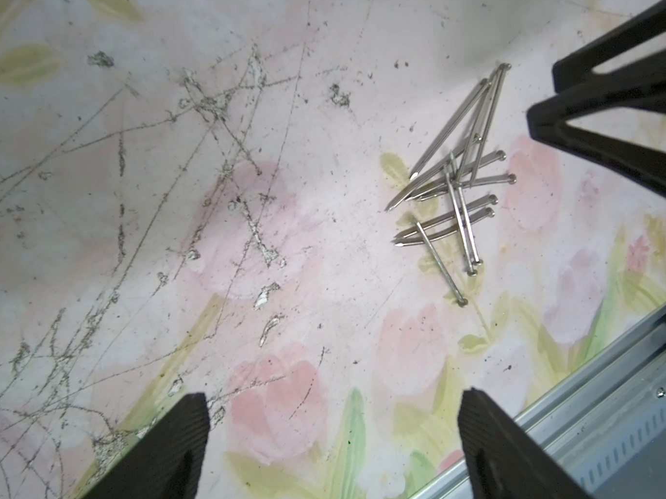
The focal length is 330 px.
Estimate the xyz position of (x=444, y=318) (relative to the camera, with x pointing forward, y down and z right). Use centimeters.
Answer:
(23.0, 4.4, 7.7)

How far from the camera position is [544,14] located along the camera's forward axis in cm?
20.2

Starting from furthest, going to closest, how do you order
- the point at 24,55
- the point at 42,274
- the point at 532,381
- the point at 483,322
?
the point at 532,381, the point at 483,322, the point at 42,274, the point at 24,55

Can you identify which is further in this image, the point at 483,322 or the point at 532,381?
the point at 532,381

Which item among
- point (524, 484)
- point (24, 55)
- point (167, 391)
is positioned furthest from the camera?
point (167, 391)

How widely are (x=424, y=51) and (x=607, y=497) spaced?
42.7cm

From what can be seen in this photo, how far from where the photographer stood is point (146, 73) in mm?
145

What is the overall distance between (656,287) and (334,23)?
0.353 m

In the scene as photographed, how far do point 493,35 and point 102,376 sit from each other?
285mm

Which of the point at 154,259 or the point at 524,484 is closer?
the point at 524,484

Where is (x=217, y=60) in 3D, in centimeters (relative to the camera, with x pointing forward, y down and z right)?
(15.2, -8.6, -5.6)

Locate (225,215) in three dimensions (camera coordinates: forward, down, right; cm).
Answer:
(17.0, -1.7, -5.6)

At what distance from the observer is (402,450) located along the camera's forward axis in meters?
0.245

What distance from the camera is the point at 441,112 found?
0.194 metres

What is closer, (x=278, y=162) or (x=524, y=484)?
(x=524, y=484)

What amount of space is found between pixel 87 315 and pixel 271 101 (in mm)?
134

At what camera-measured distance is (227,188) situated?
167 millimetres

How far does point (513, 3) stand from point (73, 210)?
10.52 inches

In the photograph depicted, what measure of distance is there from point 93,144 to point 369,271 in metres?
0.154

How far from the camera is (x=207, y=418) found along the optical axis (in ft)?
0.330

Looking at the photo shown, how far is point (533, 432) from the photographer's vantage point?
11.26 inches

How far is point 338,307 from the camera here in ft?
0.664

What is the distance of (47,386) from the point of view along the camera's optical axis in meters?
0.163
